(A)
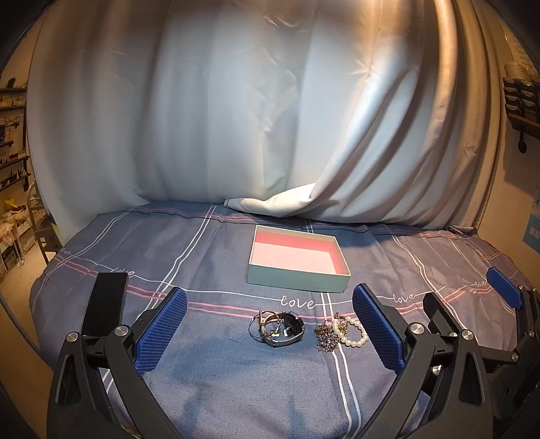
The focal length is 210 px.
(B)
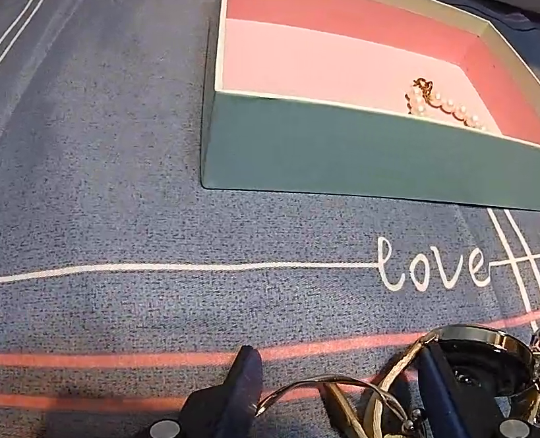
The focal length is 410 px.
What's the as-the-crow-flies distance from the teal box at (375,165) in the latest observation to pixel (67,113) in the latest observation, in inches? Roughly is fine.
6 inches.
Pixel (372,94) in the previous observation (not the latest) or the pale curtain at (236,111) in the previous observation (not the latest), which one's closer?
Pixel (372,94) in the previous observation (not the latest).
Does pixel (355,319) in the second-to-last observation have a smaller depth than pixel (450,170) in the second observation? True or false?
False.
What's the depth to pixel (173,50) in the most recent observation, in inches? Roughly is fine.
9 inches.
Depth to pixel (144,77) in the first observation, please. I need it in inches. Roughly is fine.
14 inches.
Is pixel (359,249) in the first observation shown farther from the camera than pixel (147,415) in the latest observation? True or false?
True.
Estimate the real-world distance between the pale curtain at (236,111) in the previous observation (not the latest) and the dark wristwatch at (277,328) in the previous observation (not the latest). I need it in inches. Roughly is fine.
19 inches.
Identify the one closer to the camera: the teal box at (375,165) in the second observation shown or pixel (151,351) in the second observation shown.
Pixel (151,351) in the second observation shown.
